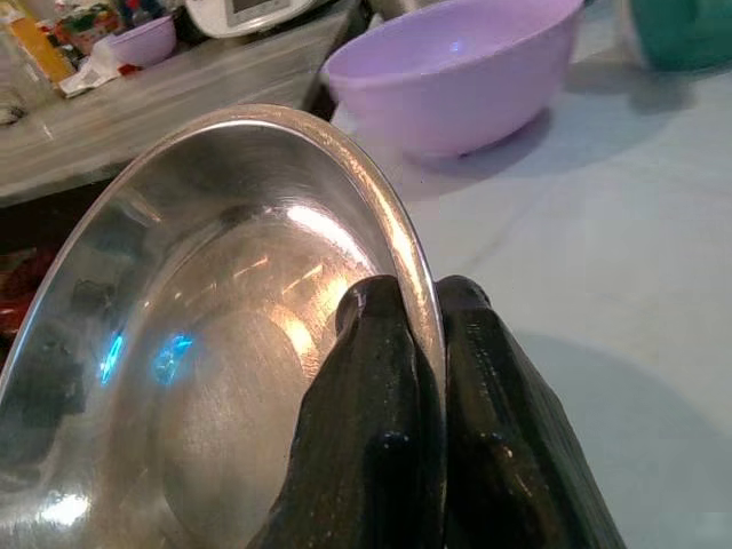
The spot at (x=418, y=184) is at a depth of 249 millimetres.
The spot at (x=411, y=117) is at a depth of 224 millimetres.
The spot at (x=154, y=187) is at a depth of 152 millimetres.
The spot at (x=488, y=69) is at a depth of 194 millimetres.
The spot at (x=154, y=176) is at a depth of 148 millimetres.
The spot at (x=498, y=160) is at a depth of 244 millimetres.
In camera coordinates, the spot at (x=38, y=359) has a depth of 162 millimetres.
